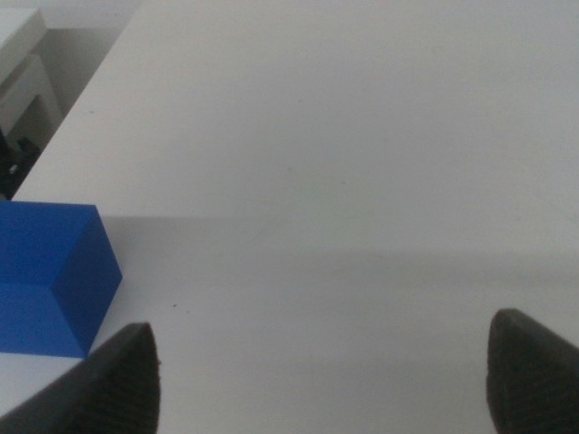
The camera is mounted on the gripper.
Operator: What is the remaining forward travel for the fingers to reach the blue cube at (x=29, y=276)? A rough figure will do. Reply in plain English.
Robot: Depth-wise, along the approach, the blue cube at (x=29, y=276) lies in front of the fingers by 9 centimetres.
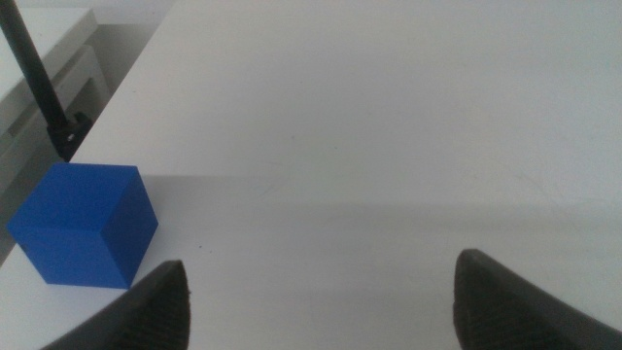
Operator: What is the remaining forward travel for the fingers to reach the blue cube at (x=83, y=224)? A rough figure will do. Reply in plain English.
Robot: Depth-wise, along the approach, the blue cube at (x=83, y=224) lies in front of the fingers by 9 centimetres.
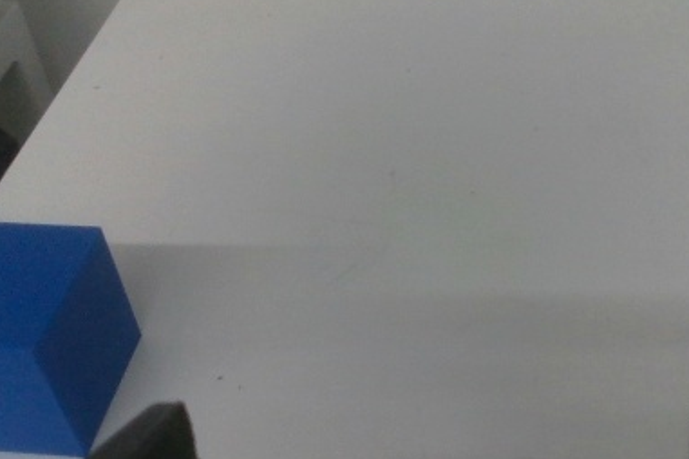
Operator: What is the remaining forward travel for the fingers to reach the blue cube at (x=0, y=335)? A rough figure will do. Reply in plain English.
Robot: Depth-wise, along the approach, the blue cube at (x=0, y=335) lies in front of the fingers by 9 centimetres.
